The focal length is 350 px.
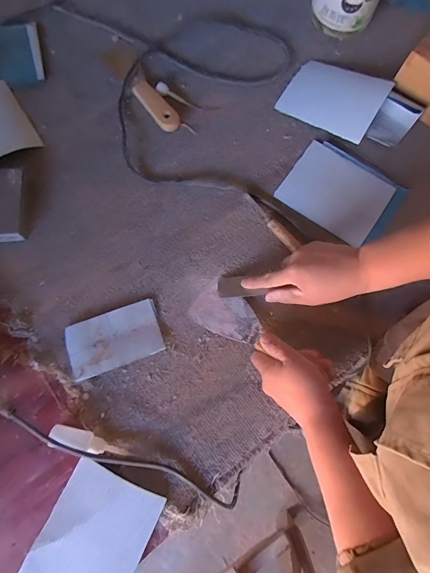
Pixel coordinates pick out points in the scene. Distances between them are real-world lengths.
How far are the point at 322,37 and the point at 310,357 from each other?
1.699 ft

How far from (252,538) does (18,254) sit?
3.431 feet

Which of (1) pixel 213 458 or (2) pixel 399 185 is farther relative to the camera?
(2) pixel 399 185

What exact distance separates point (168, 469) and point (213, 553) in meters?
0.820

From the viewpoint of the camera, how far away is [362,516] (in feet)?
0.929

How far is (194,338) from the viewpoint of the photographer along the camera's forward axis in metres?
0.447

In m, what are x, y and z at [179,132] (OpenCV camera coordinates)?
(-0.053, -0.228, 0.524)

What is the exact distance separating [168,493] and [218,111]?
0.520 meters

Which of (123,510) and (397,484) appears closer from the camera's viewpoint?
(397,484)

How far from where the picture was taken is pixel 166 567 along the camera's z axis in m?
1.005

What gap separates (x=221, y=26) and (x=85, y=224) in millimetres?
398

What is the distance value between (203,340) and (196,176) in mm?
234

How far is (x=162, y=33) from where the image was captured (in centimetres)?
56.2

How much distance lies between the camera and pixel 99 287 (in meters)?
0.458

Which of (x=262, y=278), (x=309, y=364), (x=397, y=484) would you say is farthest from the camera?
(x=262, y=278)

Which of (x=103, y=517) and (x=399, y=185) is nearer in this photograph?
(x=103, y=517)

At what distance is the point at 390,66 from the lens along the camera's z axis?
1.889 feet

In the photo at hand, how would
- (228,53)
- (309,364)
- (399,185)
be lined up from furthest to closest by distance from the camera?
(228,53) > (399,185) > (309,364)

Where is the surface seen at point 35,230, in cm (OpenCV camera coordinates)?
(-24.1, -7.5, 47.3)

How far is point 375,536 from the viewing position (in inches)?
10.72

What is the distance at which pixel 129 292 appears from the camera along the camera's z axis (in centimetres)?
45.7

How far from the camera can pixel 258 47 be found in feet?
1.848

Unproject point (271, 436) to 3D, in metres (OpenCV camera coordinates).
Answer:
(0.067, 0.180, 0.422)
